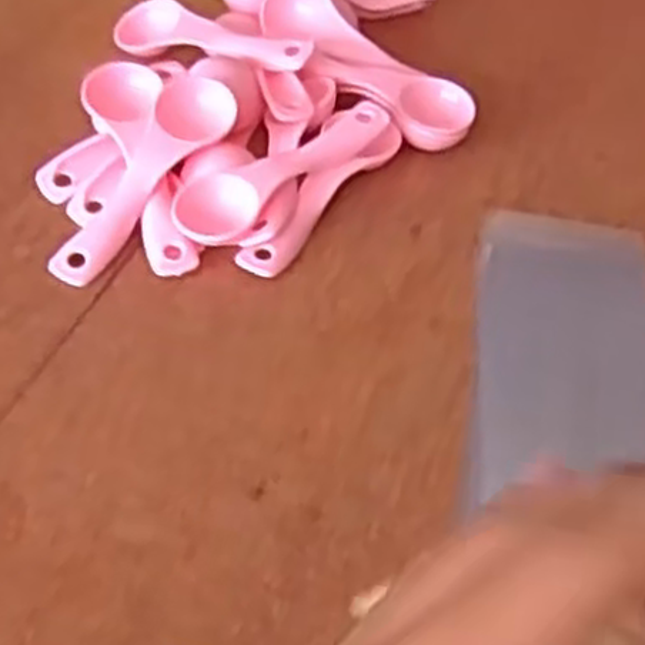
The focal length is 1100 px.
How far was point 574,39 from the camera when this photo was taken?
60.2 cm

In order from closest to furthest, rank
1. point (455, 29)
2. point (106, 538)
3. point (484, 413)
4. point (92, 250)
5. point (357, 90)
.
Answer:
point (106, 538) < point (484, 413) < point (92, 250) < point (357, 90) < point (455, 29)

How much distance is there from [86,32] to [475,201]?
224 millimetres

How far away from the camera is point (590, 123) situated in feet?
1.802

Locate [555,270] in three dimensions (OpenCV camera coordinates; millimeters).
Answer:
(99, -22, 467)

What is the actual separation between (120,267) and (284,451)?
0.115m

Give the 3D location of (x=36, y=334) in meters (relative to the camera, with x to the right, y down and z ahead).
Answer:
(-0.111, 0.005, 0.425)

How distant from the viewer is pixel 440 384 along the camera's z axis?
0.423 meters

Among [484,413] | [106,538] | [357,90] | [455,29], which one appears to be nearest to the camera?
[106,538]

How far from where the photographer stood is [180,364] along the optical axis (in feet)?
1.387

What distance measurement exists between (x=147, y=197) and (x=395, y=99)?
0.132 m

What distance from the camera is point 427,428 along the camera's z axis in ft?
1.342

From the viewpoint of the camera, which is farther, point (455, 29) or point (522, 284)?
point (455, 29)

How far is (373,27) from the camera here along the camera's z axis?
0.593m

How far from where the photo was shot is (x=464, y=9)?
2.010ft

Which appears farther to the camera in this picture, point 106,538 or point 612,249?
point 612,249

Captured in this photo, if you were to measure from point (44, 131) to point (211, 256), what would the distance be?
119 millimetres

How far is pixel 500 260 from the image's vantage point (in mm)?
471

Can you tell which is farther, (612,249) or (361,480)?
(612,249)

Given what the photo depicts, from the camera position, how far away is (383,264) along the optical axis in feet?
1.540

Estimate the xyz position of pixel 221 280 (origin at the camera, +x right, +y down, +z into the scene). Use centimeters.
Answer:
(-4.2, -1.7, 45.4)

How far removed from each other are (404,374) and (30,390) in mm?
142

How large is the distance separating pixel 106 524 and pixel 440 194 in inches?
8.84
